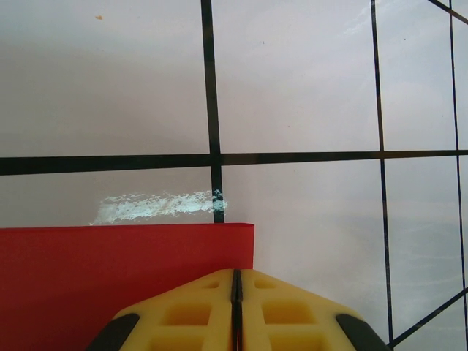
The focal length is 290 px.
**If I wanted my jaws lined up with the red paper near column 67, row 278, how far would I slide sideways?**
left: 41 mm

**Need the vertical delta between the gripper's pointing axis and the red paper in end-effector coordinates.**
up: 20 mm

